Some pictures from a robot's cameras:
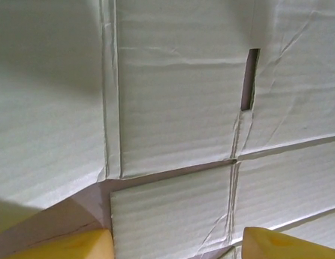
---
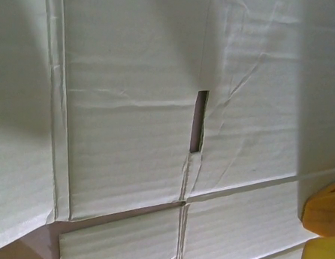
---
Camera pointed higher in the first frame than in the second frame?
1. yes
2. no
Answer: 2
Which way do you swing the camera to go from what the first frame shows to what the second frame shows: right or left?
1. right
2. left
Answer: 1
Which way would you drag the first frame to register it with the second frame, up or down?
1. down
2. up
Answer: 1
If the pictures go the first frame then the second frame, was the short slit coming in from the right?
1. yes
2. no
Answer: 1
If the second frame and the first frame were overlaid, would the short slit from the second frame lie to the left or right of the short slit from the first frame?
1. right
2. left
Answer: 2
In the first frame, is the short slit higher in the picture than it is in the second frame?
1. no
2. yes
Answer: 2
